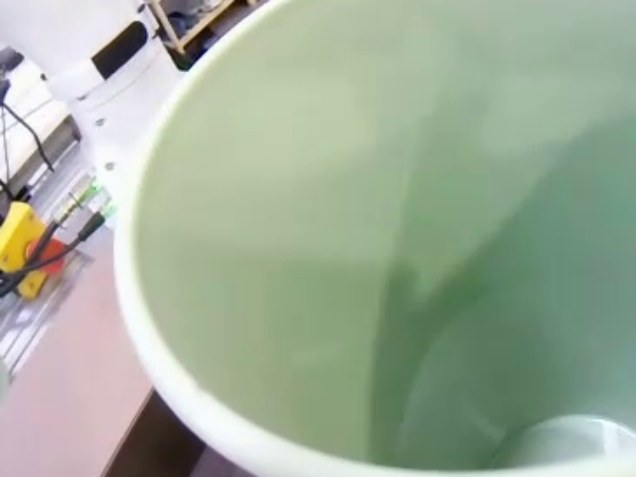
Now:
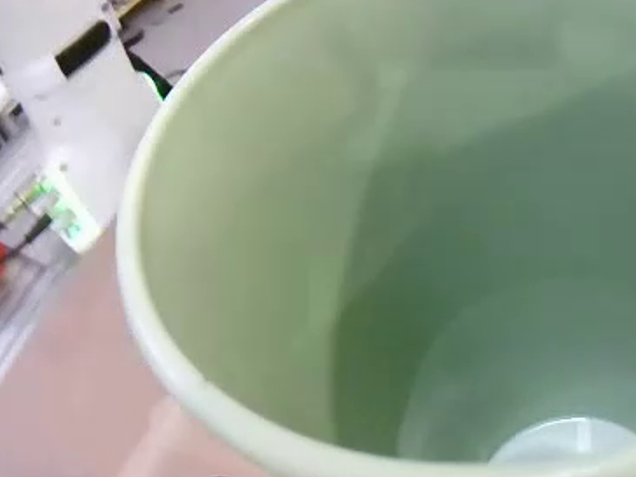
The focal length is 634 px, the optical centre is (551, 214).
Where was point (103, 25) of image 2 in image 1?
[139, 26]
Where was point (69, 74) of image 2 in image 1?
[108, 75]
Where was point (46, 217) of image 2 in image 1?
[98, 215]
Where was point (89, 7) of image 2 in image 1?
[124, 10]
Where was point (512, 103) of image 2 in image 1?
[306, 39]
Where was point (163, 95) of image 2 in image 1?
hidden
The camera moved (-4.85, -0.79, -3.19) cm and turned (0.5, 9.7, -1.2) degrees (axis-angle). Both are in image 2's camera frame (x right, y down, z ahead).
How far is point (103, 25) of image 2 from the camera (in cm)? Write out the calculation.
Match in image 1: (139, 26)
Lens distortion: too large to triangulate
Depth by eye ≈ 41.5 cm
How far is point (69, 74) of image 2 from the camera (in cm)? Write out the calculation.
Match in image 1: (108, 75)
Lens distortion: too large to triangulate
Depth by eye ≈ 39.4 cm
